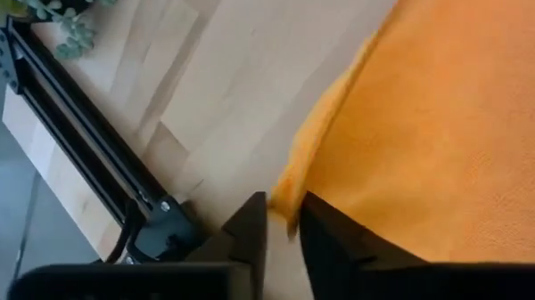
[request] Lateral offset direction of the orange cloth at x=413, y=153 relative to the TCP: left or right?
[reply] right
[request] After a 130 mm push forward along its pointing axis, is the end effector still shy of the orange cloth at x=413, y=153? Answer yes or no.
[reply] no
